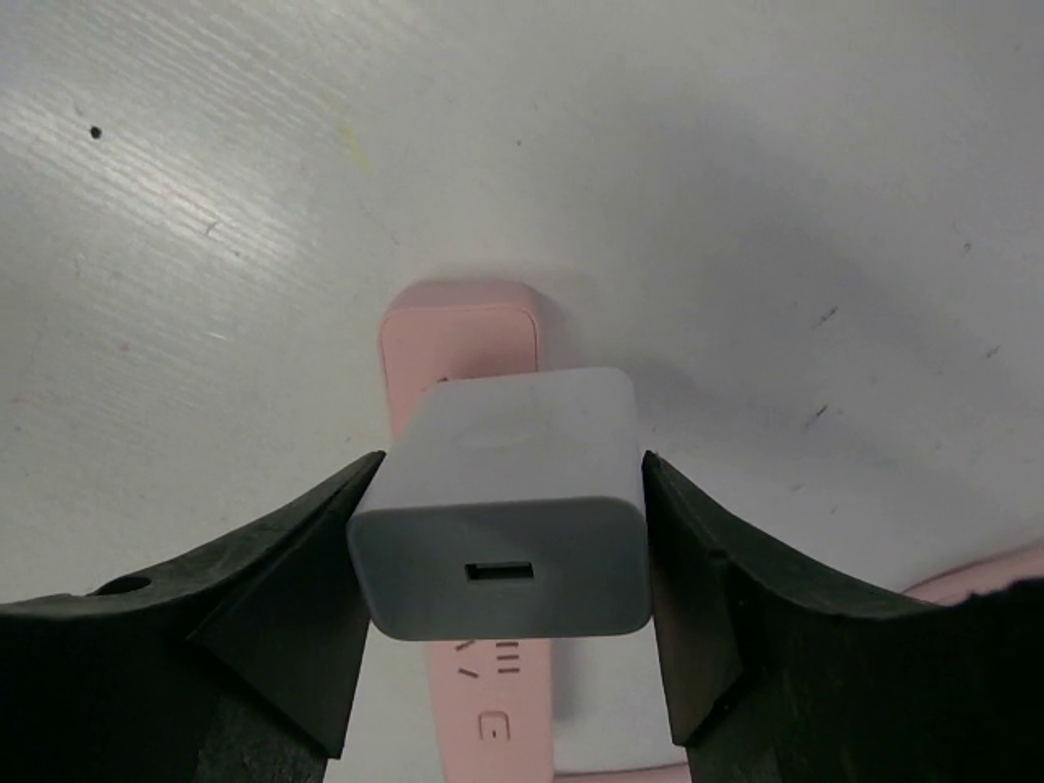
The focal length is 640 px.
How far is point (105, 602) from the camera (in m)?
0.06
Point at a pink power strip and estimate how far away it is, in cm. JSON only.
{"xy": [444, 330], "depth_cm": 17.0}
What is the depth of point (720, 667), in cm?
8.2
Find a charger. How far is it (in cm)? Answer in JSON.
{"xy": [498, 522], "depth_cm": 10.9}
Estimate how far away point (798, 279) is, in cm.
20.0
